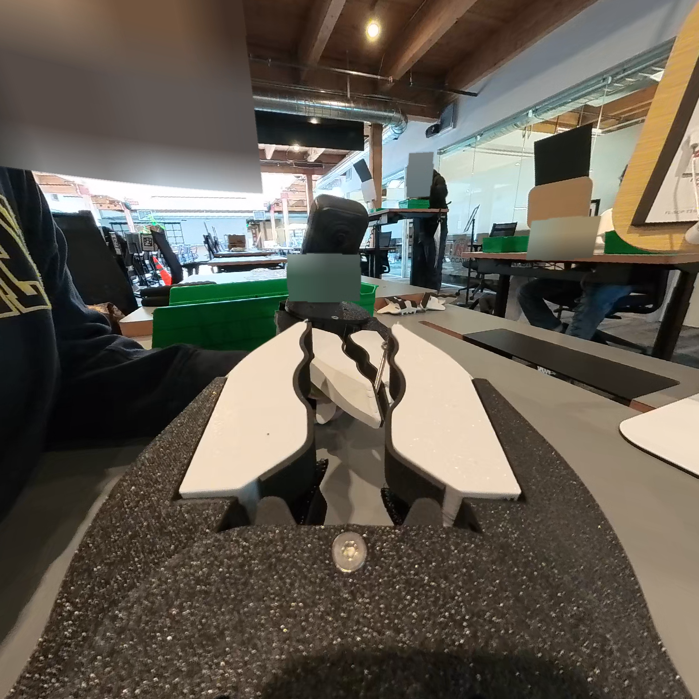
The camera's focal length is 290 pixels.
Query: Between the point at (366, 193) and the point at (389, 50), what's the distance, in feet? Use a full sentence.
Result: The distance separating the point at (366, 193) and the point at (389, 50) is roughly 7.7 ft.
Query: Depth check: is the point at (329, 523) in front of the point at (389, 50) from the camera's point of view? (yes/no)
Result: yes
Query: whether the point at (414, 588) is farther from the viewer than the point at (274, 51)
(yes/no)
Result: no
